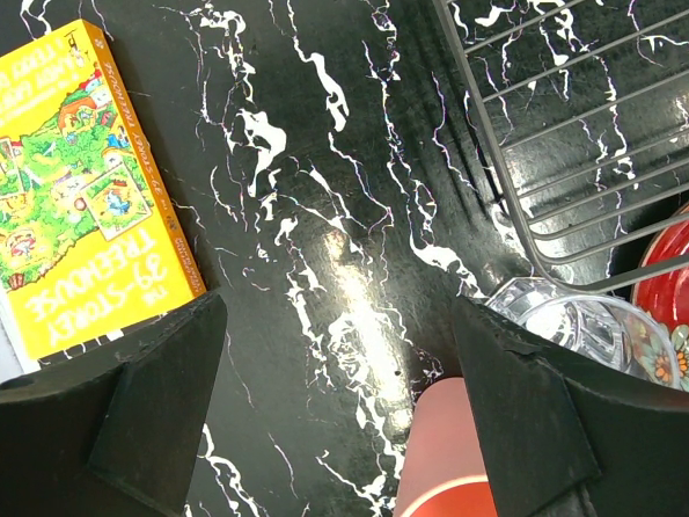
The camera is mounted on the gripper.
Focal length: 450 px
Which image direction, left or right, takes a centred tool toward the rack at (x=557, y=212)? right
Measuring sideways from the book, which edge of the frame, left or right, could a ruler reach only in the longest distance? right
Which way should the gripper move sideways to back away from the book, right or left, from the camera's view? right
